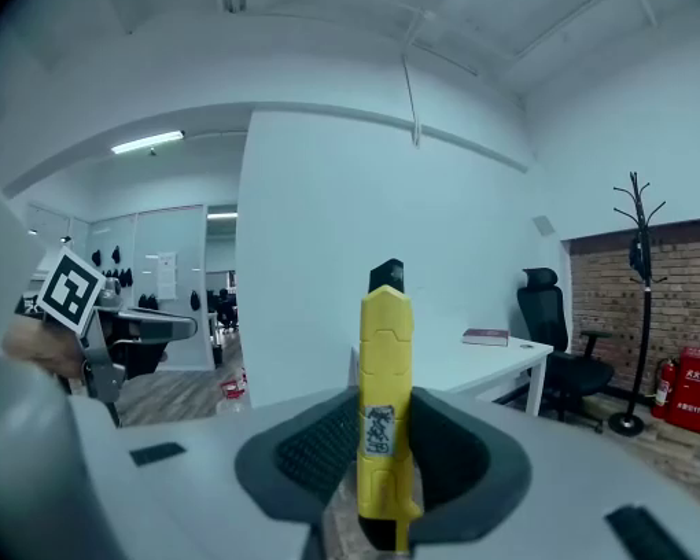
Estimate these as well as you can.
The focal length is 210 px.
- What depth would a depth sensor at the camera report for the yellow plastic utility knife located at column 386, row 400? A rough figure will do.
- ~0.1m.
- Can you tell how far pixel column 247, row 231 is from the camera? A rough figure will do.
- ~1.0m.
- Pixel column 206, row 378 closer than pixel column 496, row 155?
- No.
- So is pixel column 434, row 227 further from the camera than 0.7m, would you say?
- Yes.
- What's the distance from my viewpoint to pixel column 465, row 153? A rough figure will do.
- ~1.3m.
